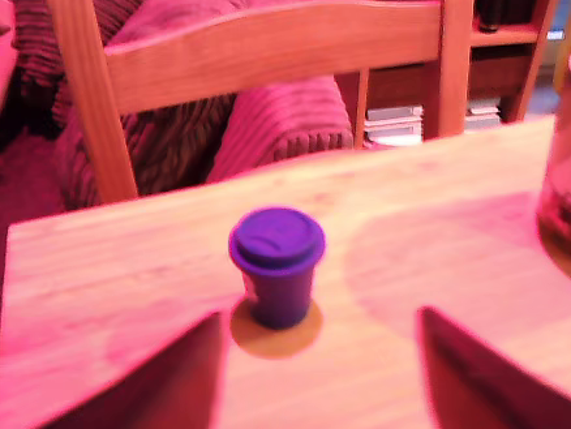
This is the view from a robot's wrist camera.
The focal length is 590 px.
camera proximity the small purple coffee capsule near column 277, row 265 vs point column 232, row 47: The small purple coffee capsule near column 277, row 265
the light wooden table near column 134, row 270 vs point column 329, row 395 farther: The light wooden table near column 134, row 270
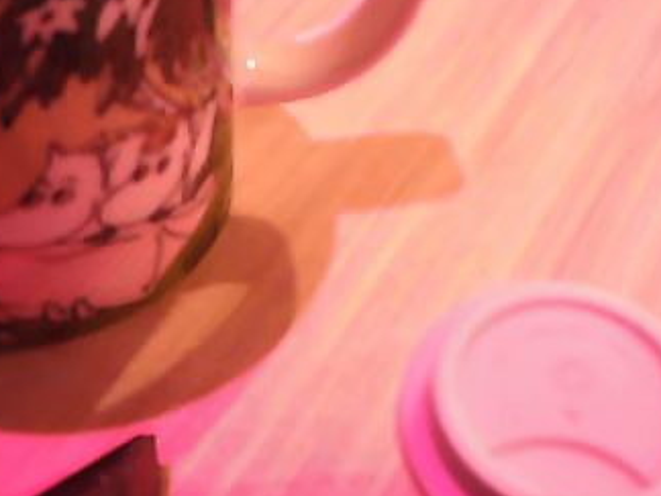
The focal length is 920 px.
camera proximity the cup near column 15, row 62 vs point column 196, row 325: The cup near column 15, row 62
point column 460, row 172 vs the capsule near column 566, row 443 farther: Point column 460, row 172
